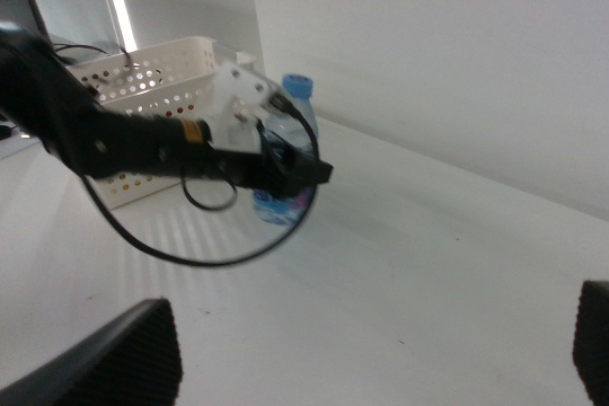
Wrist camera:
You point straight at the bottle seen at [293, 96] after moving 7.0 cm to the left and 0.0 cm up.
The bottle seen at [293, 96] lies ahead of the gripper tips, along the gripper axis, by 40.4 cm.
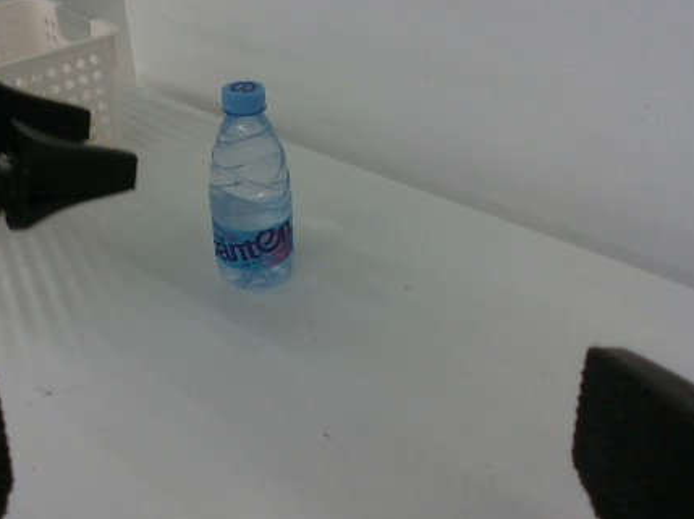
The bottle lies ahead of the gripper tips, along the gripper axis, by 42.3 cm.
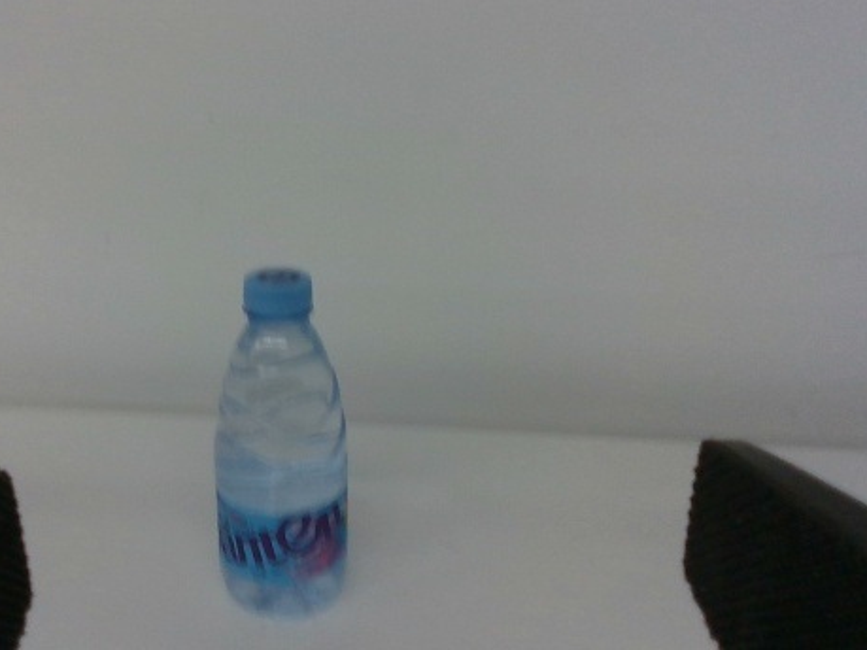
The bottle lies ahead of the gripper tips, along the gripper axis, by 23.2 cm.
